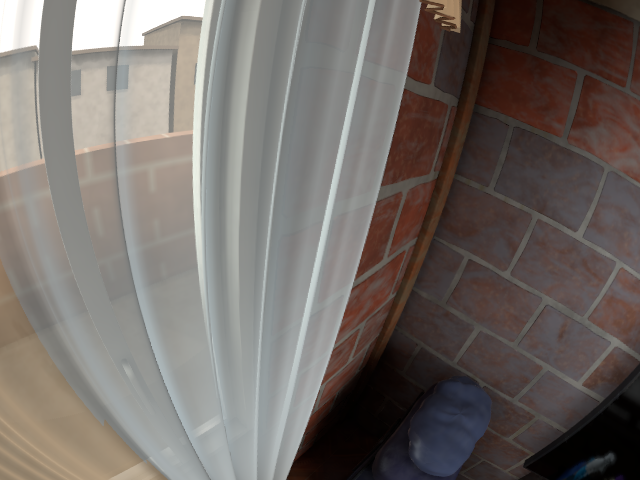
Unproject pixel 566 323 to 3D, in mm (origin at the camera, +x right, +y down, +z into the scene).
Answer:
(777, 263, 680)

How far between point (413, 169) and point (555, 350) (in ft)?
2.573

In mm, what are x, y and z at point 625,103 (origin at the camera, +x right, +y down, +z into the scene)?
(792, -354, 409)

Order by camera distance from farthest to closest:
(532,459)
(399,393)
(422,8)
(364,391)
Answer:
(364,391) > (399,393) > (532,459) > (422,8)

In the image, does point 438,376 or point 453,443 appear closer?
point 453,443

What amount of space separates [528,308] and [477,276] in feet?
0.685

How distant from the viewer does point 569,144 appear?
1.862 ft

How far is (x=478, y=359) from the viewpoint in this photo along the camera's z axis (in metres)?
0.935

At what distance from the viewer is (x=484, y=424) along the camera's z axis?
0.719 m

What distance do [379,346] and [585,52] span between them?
49.17 inches

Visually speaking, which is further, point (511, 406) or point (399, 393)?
point (399, 393)

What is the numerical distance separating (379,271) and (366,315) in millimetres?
174

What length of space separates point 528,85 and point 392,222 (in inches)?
22.08

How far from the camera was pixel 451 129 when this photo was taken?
717 mm

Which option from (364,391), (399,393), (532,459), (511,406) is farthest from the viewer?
(364,391)

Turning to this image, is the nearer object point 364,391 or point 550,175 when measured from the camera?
point 550,175

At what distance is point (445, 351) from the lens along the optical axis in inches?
40.47

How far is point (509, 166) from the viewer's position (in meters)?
0.707

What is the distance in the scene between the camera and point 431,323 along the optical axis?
1.041 metres

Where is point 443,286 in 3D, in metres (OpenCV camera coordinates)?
(0.433, 0.163, 0.967)

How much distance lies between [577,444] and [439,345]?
663mm

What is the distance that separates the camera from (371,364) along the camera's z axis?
120.2 cm

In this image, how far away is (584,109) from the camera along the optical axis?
503mm
